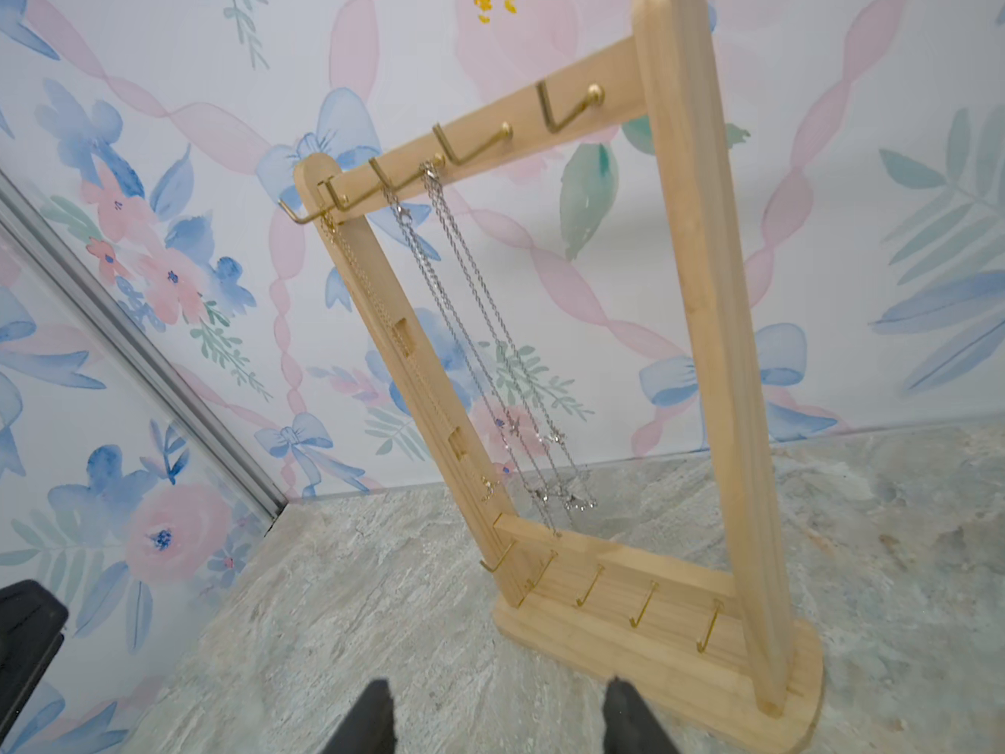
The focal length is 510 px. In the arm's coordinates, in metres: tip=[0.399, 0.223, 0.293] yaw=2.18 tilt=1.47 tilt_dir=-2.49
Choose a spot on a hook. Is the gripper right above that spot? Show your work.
Hook: at (596, 89)
Going straight down, the gripper lands: below the image
Gap right in the image ~ 0.062 m
Gap up in the image ~ 0.148 m
Image right, in the arm's axes = (cos(yaw), sin(yaw)) = (cos(2.18), sin(2.18)) = (-0.572, 0.820)
Image up, in the arm's axes = (-sin(yaw), cos(yaw)) = (-0.820, -0.572)
Move = gap right * image right + gap up * image up = 0.062 * (-0.572, 0.820) + 0.148 * (-0.820, -0.572) = (-0.157, -0.034) m
New position = tip + move = (0.399, 0.223) + (-0.157, -0.034) = (0.242, 0.189) m
Distance to move = sqrt((-0.157)**2 + (-0.034)**2) = 0.161 m
Lined up (within 0.02 m)? 0.161 >= 0.02, so no
